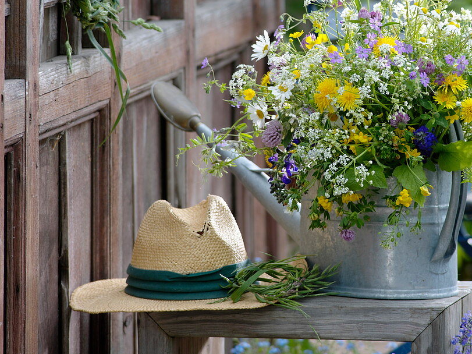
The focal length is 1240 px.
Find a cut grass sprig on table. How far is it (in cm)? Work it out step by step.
Position in the image: (281, 282)
Edge pixels: (227, 286), (331, 281)
Size in pixels = √((331 - 227)² + (286 - 281)²) = 104 px
True size ≈ 14.8 cm
Distance from the camera = focal length × true size / size in pixels = 1240 × 14.8 / 104 = 176.5 cm
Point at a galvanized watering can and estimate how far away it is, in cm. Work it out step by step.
Position in the image: (364, 253)
Edge pixels: (151, 92), (455, 276)
Size in pixels = √((455 - 151)² + (276 - 92)²) = 355 px
True size ≈ 50.2 cm
Distance from the camera = focal length × true size / size in pixels = 1240 × 50.2 / 355 = 175.3 cm
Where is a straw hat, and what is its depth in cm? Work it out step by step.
Position in the image: (174, 264)
Edge pixels: (73, 308), (240, 233)
Size in pixels = √((240 - 73)² + (308 - 233)²) = 183 px
True size ≈ 26.3 cm
Distance from the camera = focal length × true size / size in pixels = 1240 × 26.3 / 183 = 178.2 cm
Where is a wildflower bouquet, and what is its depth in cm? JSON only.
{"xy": [383, 97], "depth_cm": 170.3}
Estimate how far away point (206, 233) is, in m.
1.791
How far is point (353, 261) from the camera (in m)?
1.757
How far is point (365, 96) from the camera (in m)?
1.669
